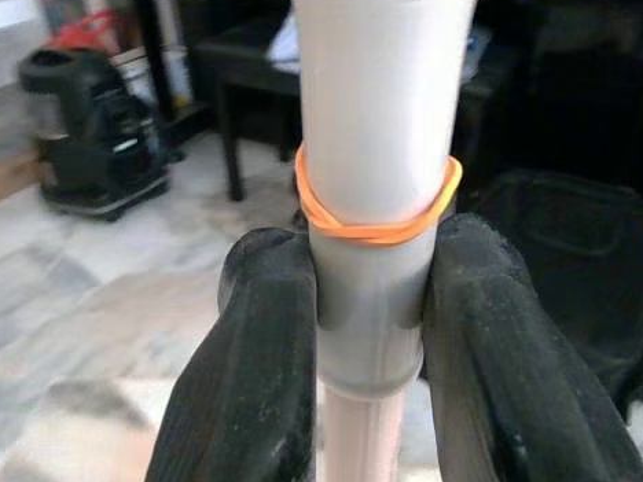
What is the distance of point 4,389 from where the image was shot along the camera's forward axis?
1.067 m

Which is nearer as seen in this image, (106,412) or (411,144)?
(411,144)

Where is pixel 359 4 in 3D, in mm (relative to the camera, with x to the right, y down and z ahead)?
(4, -26, 60)

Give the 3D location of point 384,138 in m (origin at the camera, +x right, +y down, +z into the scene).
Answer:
(0.008, -0.013, 0.069)

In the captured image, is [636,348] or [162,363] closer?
[636,348]

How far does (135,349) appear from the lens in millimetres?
1135

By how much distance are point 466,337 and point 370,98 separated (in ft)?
0.101

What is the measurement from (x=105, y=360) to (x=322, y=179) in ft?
3.758

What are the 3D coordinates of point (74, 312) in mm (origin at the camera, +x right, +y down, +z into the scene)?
(-533, 153, 1228)

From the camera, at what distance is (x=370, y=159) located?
0.071 m

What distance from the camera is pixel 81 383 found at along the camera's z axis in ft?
3.519

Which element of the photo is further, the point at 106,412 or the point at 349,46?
the point at 106,412

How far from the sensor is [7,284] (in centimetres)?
130.7

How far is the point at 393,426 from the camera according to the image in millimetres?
122

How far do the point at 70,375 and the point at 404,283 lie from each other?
1.144 meters

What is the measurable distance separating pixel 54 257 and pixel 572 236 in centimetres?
116.8

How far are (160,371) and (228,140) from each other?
0.630 m

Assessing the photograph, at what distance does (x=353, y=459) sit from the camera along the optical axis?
0.126m

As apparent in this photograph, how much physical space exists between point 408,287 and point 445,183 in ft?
0.062

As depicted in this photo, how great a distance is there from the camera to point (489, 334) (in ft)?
0.214

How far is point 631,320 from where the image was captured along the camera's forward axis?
84.2cm

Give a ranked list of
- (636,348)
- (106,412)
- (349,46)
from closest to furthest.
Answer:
(349,46)
(636,348)
(106,412)

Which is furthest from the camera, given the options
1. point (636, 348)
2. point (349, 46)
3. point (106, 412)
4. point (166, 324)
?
point (166, 324)
